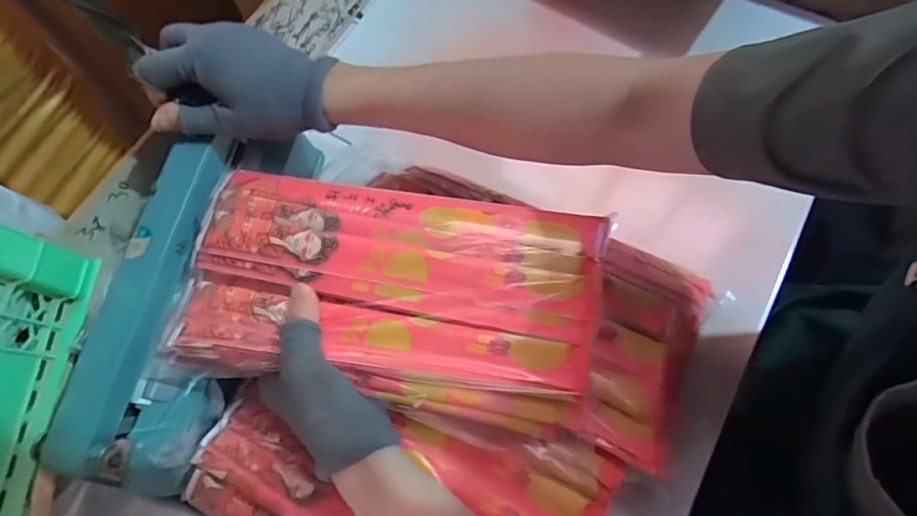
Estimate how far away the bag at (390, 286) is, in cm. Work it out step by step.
Edge pixels: (196, 266), (598, 322)
Real size: about 27.9 cm
Apparent size = sqrt((598 - 196)^2 + (322 - 266)^2) = 406 px
Focal length: about 480 px
Depth = focal length * real size / apparent size = 480 * 27.9 / 406 = 33.0 cm
